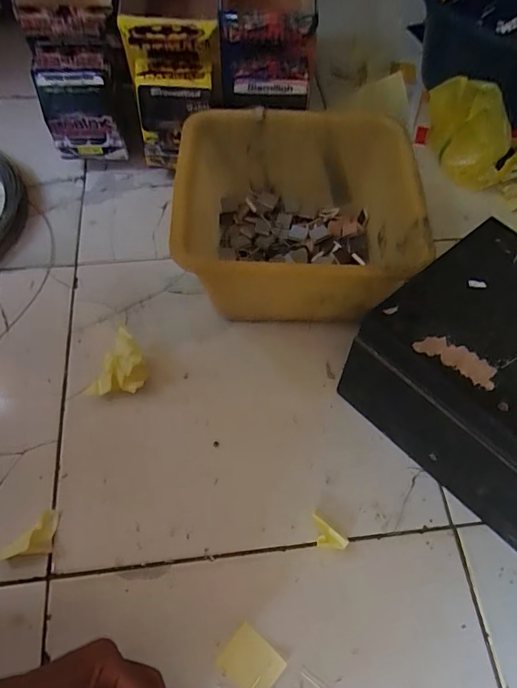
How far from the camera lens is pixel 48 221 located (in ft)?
2.166

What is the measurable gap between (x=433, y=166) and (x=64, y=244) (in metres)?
0.556

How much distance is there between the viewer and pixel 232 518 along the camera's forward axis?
428 millimetres

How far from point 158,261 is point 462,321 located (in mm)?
397

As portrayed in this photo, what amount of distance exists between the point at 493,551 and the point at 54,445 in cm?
46.6

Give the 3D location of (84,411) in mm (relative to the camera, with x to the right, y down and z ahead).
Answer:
(-189, 77, 490)

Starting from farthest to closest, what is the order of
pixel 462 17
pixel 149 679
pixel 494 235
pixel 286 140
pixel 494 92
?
pixel 462 17
pixel 494 92
pixel 286 140
pixel 494 235
pixel 149 679

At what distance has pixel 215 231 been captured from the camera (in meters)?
0.629

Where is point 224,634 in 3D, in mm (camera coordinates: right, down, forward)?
(-31, 262, 365)

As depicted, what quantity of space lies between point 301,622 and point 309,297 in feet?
1.089

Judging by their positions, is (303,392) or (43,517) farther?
(303,392)

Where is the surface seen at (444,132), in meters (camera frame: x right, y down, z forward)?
(0.280, -0.306, 0.722)

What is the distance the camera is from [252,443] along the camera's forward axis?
0.472m

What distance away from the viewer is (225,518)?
428 mm

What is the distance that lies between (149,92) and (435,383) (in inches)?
20.58

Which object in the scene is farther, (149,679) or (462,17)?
(462,17)

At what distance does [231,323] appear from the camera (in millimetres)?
563

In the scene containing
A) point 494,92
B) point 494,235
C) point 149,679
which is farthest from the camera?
point 494,92

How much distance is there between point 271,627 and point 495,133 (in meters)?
0.718

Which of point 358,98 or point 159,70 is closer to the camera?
point 159,70

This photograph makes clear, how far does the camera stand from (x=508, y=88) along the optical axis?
750 millimetres

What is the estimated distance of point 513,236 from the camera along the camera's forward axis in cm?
47.1

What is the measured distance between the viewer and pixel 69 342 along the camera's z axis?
552 millimetres
